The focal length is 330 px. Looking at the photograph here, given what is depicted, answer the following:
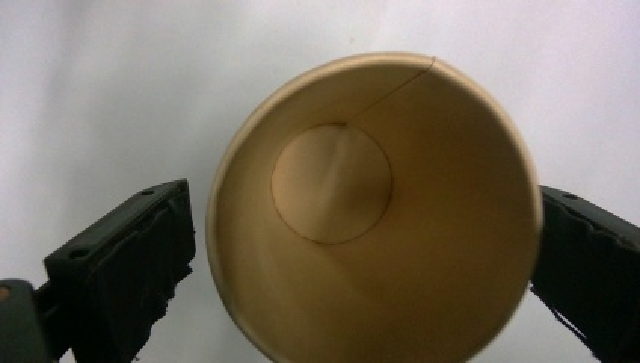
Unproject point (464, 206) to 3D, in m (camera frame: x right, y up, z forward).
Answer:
(0.042, -0.007, 0.095)

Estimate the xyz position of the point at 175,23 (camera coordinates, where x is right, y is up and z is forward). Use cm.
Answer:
(-5.8, 6.4, 13.2)

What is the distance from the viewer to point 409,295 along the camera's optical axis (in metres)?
0.100

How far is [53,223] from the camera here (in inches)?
5.41

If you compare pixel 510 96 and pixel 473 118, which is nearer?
pixel 473 118

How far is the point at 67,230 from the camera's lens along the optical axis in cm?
13.8

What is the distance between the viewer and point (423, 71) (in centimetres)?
6.6

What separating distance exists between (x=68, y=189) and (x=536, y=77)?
0.214 metres

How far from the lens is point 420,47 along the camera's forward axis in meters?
0.144

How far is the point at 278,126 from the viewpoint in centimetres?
8.7

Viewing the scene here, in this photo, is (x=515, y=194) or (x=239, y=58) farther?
(x=239, y=58)

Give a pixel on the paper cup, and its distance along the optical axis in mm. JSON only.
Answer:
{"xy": [376, 220], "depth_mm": 147}

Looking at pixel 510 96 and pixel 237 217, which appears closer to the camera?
pixel 237 217

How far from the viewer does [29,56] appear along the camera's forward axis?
0.128 m

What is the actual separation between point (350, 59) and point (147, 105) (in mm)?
106

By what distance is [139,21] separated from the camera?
0.130 meters

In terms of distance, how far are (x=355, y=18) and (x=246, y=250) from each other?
0.352 ft
